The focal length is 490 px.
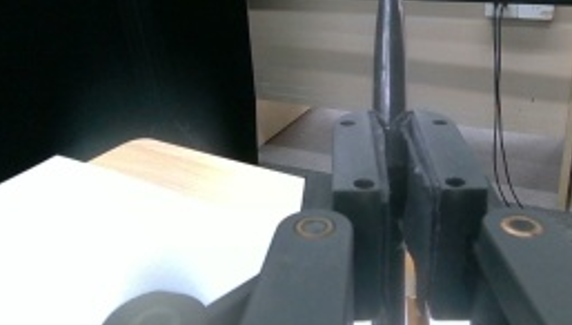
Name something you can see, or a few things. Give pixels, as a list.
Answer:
- thin dark rod [390, 23]

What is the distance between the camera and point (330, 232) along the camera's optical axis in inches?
2.75

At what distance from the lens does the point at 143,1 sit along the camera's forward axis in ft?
4.46

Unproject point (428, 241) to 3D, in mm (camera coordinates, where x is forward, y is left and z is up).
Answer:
(78, -23, -13)

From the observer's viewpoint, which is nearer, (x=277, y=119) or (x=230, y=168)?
(x=230, y=168)

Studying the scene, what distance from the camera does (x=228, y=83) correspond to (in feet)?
4.55

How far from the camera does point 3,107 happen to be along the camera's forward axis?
1206 millimetres

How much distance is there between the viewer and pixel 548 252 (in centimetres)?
6.2

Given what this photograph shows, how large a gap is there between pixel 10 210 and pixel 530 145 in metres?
1.42

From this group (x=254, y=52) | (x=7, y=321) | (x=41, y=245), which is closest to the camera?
(x=7, y=321)

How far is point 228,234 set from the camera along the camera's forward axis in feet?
1.31

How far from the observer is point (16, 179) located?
1.759 ft

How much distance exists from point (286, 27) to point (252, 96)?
1.197 ft

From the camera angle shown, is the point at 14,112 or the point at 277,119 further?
the point at 277,119

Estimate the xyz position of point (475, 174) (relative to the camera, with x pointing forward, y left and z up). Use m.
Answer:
(0.077, -0.031, -0.002)

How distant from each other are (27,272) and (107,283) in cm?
7.0

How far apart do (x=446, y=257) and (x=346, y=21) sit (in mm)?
1505

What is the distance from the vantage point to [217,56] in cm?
135.8
